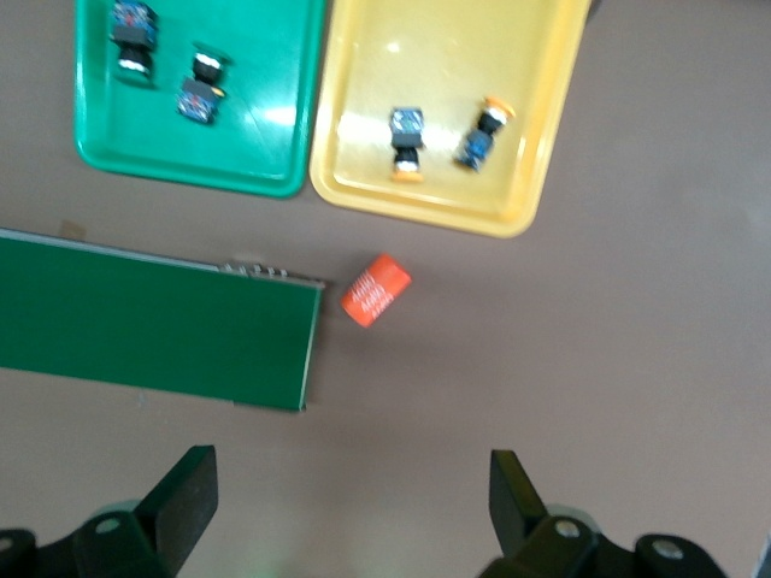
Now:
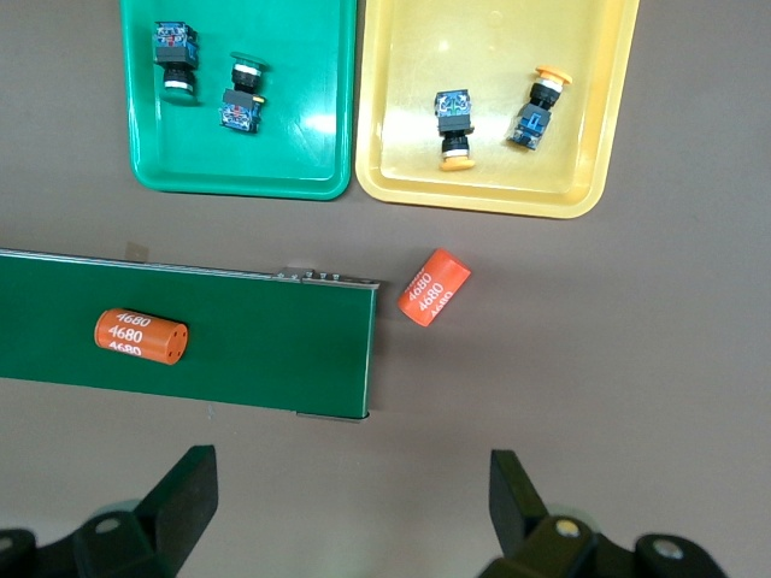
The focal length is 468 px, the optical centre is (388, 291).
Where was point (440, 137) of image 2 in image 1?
[393, 150]
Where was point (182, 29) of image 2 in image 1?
[142, 10]
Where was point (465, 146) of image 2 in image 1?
[415, 161]
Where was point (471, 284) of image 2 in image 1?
[411, 290]
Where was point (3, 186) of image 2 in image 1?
out of view
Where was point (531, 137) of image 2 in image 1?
[476, 160]
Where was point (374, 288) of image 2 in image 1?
[319, 288]
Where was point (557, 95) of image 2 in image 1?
[500, 125]
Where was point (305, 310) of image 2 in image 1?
[250, 303]
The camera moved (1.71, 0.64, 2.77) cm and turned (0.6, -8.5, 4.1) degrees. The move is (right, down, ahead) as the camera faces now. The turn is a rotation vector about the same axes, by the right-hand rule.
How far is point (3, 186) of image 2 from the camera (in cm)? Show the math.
Match in image 1: out of view, so can't triangulate
Estimated depth: about 57.2 cm
